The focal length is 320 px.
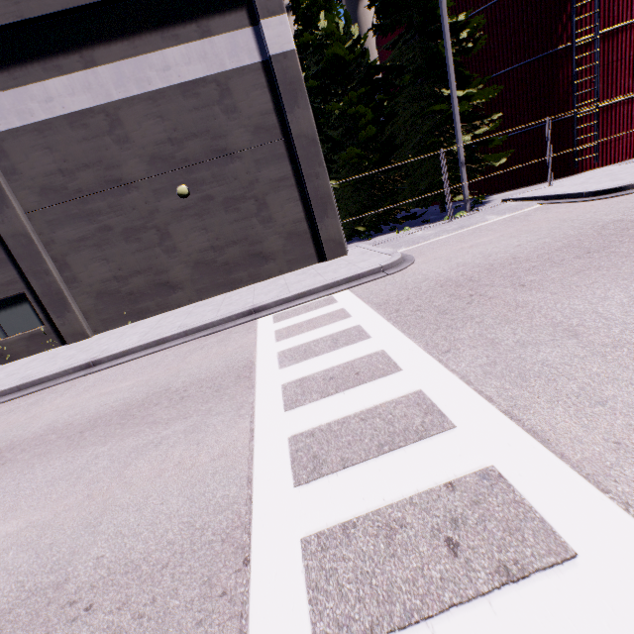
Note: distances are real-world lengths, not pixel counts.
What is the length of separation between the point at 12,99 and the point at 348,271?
1242cm

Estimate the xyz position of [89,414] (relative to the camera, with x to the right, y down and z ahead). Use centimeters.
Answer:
(-470, 202, 655)

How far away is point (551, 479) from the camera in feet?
8.73

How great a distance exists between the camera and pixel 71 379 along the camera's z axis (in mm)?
9070

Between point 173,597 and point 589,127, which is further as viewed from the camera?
point 589,127

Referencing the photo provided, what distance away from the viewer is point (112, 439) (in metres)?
5.35

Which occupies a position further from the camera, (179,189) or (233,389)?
(179,189)

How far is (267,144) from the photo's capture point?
12047 millimetres

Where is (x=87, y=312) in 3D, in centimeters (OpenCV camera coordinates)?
(-919, -18, 1270)

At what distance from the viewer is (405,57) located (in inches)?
581

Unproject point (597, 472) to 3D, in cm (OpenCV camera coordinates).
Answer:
(232, 128, 262)

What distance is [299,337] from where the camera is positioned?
23.6 feet

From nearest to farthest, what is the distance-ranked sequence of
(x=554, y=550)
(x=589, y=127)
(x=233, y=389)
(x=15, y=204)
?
(x=554, y=550), (x=233, y=389), (x=15, y=204), (x=589, y=127)

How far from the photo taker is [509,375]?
13.1 ft

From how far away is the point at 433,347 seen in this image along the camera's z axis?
16.9 ft

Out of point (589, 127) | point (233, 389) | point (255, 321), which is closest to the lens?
point (233, 389)

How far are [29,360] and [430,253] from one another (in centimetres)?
1546

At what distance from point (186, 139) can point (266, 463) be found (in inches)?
475

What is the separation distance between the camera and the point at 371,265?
33.9 ft

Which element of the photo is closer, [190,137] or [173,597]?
[173,597]

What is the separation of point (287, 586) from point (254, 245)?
39.1 feet

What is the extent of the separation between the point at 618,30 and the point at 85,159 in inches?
944

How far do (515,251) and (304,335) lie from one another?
6.15 meters
